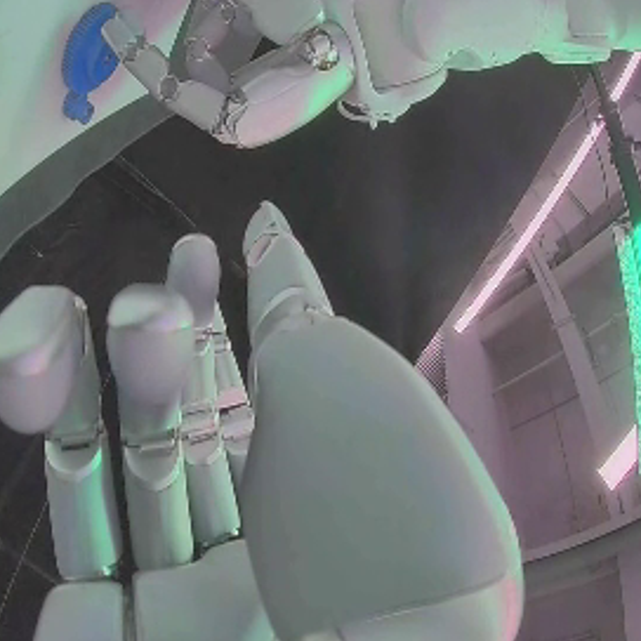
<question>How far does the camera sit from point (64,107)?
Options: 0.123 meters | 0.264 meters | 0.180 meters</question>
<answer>0.180 meters</answer>
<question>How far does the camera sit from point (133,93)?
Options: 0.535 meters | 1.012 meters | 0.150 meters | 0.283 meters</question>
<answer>0.283 meters</answer>
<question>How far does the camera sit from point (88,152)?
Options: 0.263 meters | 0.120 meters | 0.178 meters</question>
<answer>0.263 meters</answer>
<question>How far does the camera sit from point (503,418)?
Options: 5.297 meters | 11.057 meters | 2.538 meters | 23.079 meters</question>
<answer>2.538 meters</answer>
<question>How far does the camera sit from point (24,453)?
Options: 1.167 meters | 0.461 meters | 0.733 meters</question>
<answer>0.461 meters</answer>
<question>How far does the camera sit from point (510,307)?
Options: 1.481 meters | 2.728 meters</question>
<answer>2.728 meters</answer>
